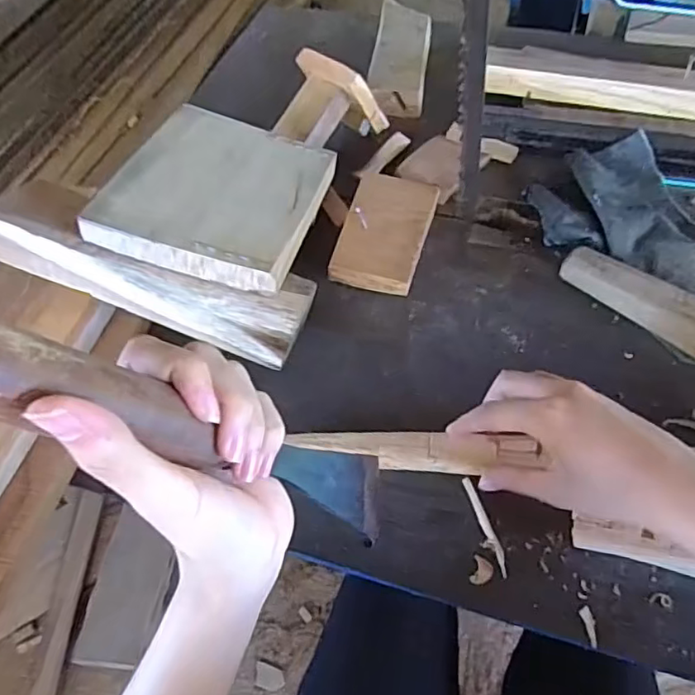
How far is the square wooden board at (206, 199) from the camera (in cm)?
47.4
